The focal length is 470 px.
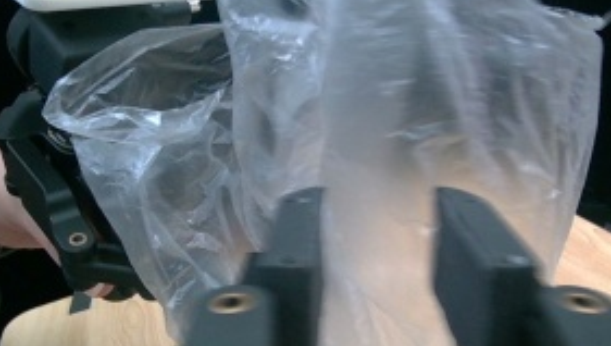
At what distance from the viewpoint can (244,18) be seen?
160mm

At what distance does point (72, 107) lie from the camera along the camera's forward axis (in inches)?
6.65

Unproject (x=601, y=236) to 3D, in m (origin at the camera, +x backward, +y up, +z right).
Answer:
(-0.462, -0.065, 0.305)

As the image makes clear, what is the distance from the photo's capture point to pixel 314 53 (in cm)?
14.7

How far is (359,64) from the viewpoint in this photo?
0.138 metres

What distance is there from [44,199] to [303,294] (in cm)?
13.7

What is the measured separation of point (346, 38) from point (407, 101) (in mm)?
27

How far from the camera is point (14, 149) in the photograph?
182 mm

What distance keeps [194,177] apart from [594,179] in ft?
4.822

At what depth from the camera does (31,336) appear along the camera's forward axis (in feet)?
1.555

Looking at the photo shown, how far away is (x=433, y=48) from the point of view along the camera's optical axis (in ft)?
0.438

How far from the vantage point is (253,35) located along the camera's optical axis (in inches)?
6.23

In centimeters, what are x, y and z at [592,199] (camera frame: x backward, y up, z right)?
(-136.0, -7.8, 86.7)

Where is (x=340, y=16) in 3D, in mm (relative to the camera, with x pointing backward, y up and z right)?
(-142, 46, 11)

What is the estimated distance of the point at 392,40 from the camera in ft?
0.451

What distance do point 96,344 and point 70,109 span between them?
0.352 metres
